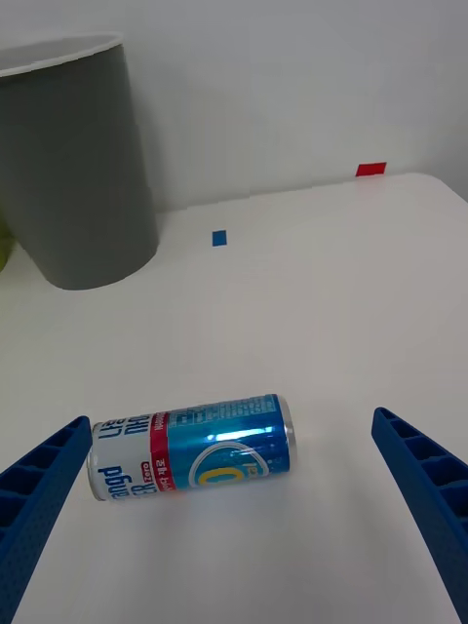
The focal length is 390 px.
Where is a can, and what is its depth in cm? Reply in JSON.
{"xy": [190, 459], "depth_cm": 24.0}
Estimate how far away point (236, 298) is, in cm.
41.1
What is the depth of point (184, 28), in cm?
44.2
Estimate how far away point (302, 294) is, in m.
0.402
